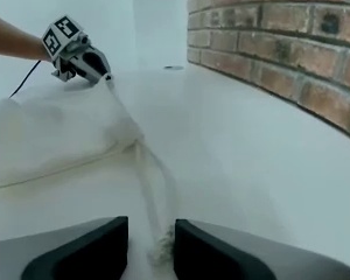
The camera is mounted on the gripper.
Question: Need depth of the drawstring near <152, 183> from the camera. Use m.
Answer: about 0.142 metres

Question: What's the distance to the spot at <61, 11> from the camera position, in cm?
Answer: about 49.8 centimetres

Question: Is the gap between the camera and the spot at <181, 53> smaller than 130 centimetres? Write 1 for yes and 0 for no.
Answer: 1

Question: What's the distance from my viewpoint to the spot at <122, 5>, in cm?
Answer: about 52.6 centimetres

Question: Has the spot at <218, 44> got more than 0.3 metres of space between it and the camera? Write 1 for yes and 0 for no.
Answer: 1

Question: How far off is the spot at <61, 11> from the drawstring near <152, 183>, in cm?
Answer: about 76.1 centimetres

